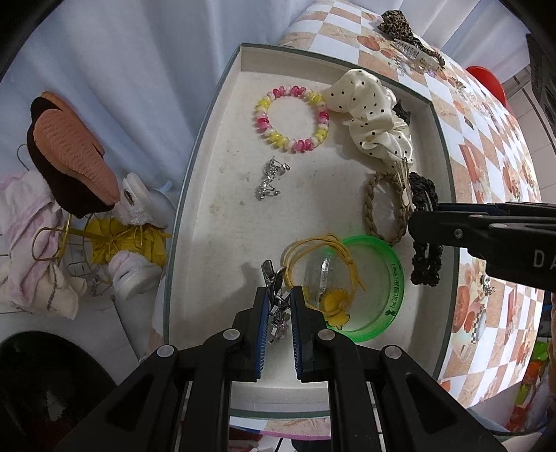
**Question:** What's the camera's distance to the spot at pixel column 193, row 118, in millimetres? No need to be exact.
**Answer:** Approximately 511 mm

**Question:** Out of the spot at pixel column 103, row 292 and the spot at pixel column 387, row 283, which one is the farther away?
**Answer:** The spot at pixel column 103, row 292

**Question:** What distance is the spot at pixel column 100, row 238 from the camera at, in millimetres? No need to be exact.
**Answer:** Approximately 541 mm

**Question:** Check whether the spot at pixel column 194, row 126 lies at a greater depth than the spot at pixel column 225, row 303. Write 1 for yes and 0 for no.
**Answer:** 1

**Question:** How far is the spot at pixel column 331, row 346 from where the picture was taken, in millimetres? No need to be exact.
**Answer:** Approximately 69 mm

